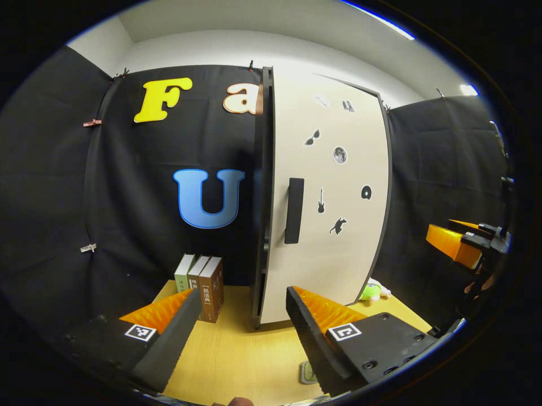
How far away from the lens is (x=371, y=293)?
63.7cm

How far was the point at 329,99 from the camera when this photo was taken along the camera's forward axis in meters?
0.39

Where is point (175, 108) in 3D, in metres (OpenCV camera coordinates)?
(-0.448, -0.544, 0.690)

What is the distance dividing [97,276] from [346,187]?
3.564ft

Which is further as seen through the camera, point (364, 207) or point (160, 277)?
point (160, 277)

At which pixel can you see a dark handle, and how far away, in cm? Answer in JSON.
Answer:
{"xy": [294, 210], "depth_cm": 38.3}

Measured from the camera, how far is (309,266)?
1.410 ft

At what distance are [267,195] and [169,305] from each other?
1.046ft

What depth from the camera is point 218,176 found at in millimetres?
789

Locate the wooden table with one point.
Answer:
(232, 349)

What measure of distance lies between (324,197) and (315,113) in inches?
9.09

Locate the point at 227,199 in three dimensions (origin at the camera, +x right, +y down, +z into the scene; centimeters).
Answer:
(-19.7, -1.9, 81.2)

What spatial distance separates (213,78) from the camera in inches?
29.22

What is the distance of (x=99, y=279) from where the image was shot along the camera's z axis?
0.49 meters

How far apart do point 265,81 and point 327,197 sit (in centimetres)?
36.8

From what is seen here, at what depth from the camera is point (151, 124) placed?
65.1 cm

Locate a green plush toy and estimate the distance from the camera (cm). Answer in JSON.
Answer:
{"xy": [371, 292], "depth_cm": 63.9}

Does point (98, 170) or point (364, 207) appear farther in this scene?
point (98, 170)

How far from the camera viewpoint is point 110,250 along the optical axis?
0.58 meters

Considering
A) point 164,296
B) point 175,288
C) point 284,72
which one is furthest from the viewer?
point 175,288
